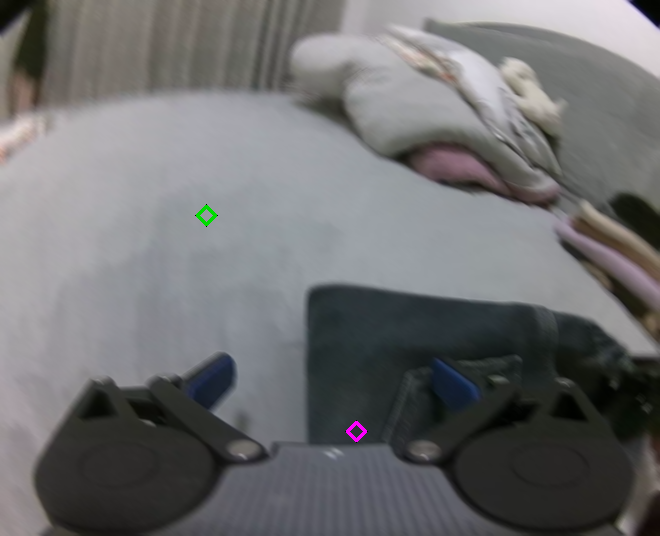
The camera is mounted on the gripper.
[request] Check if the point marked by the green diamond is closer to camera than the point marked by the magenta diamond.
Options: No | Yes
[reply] No
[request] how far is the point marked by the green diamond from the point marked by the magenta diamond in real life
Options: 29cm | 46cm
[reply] 29cm
